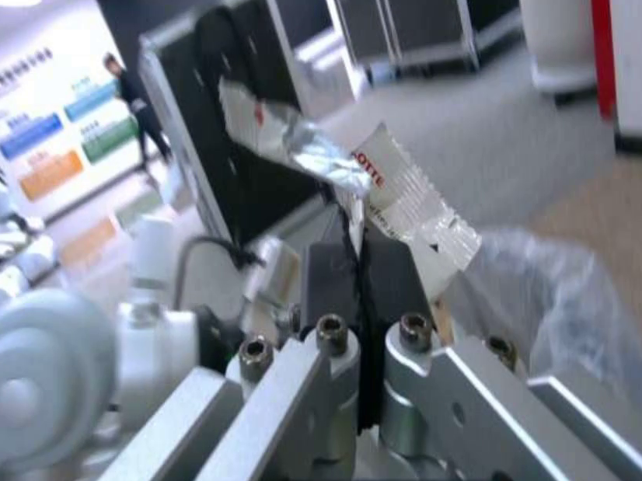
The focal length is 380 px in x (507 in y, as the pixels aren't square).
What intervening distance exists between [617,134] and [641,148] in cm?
9.3

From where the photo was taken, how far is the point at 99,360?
228 millimetres

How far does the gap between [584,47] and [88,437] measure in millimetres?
1510

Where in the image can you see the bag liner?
(563, 304)

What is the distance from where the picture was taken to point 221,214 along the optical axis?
4.604 ft

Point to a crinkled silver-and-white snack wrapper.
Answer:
(361, 172)

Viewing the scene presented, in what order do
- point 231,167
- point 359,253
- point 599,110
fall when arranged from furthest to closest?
point 231,167 → point 599,110 → point 359,253

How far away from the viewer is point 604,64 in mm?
1075

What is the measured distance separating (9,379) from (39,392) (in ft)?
0.051

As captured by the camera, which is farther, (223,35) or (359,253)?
(223,35)

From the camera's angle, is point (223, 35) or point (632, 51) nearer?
point (632, 51)

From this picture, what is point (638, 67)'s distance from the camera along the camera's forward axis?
0.875 m

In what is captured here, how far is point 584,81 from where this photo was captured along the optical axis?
1.256 meters

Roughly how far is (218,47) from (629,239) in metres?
1.222

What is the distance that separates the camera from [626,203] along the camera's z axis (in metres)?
0.799

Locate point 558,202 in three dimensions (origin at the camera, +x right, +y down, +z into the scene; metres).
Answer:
(0.571, -0.069, 0.905)

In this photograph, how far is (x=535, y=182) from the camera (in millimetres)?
1012

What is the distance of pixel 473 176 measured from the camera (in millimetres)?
1187

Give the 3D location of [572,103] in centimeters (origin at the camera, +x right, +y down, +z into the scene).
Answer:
(82.7, -33.9, 123.3)
